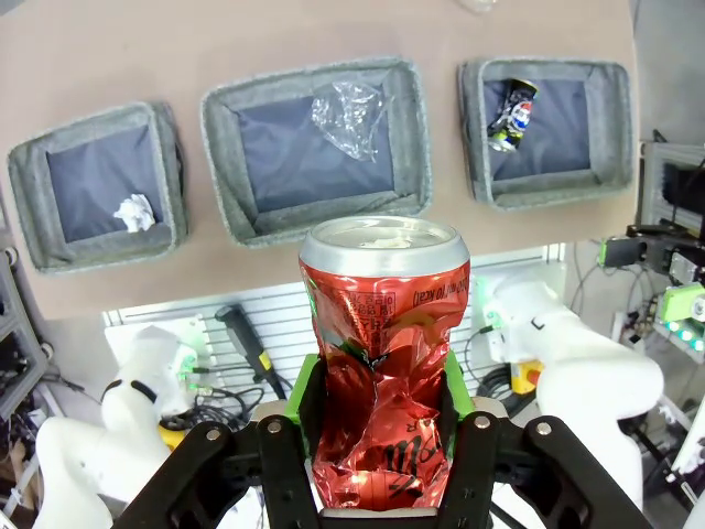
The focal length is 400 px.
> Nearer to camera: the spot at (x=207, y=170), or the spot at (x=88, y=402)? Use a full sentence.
Between the spot at (x=207, y=170) and the spot at (x=88, y=402), the one that comes first in depth is the spot at (x=207, y=170).
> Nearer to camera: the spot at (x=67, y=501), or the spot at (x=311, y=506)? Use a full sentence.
Between the spot at (x=67, y=501) and the spot at (x=311, y=506), the one that comes first in depth is the spot at (x=311, y=506).
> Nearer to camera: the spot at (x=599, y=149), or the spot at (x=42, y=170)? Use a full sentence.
Between the spot at (x=599, y=149) and the spot at (x=42, y=170), the one that comes first in depth is the spot at (x=42, y=170).
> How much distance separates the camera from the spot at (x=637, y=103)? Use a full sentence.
The spot at (x=637, y=103) lies at roughly 570 millimetres from the camera.
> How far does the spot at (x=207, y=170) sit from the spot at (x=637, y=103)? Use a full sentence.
A straight line from the spot at (x=637, y=103) to the spot at (x=207, y=170) would be 767 millimetres long.
